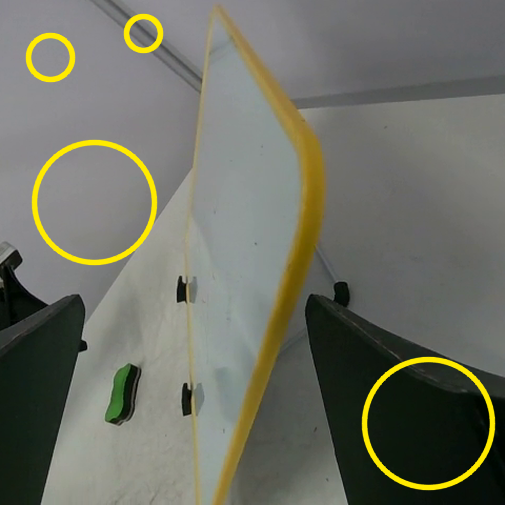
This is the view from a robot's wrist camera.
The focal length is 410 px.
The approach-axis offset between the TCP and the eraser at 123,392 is 0.11 meters.
